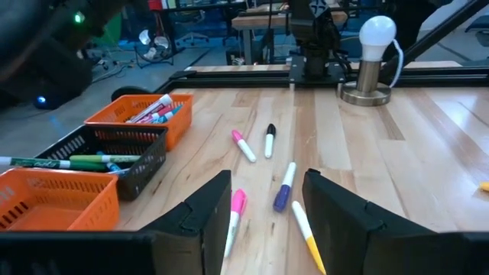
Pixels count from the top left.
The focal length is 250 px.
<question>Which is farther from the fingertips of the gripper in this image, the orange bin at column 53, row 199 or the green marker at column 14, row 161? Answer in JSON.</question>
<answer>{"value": "green marker"}</answer>
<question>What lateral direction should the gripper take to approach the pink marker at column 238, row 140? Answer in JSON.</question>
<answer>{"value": "left"}</answer>
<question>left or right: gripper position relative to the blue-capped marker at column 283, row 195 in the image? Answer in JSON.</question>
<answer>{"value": "left"}</answer>
